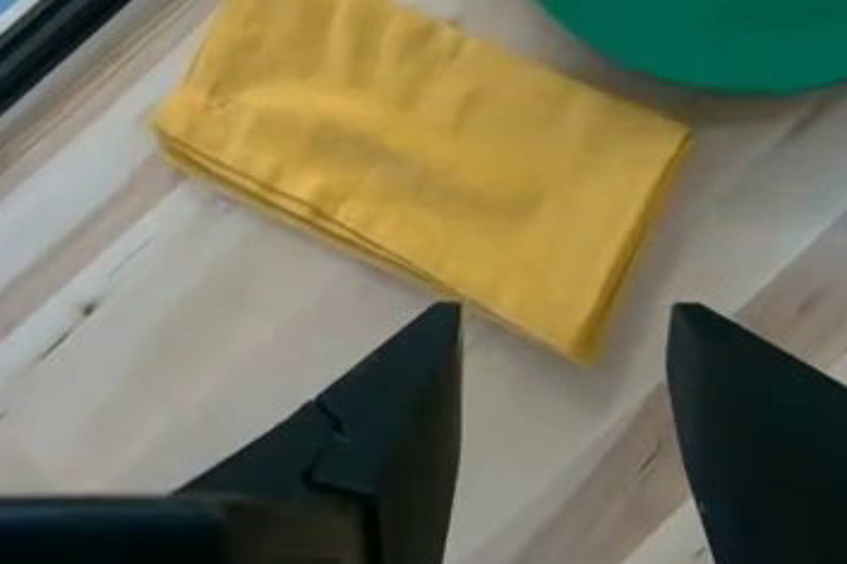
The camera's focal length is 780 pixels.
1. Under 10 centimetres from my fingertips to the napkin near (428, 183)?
no
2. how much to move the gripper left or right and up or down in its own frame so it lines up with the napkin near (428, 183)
left: 4.8 centimetres; down: 5.4 centimetres
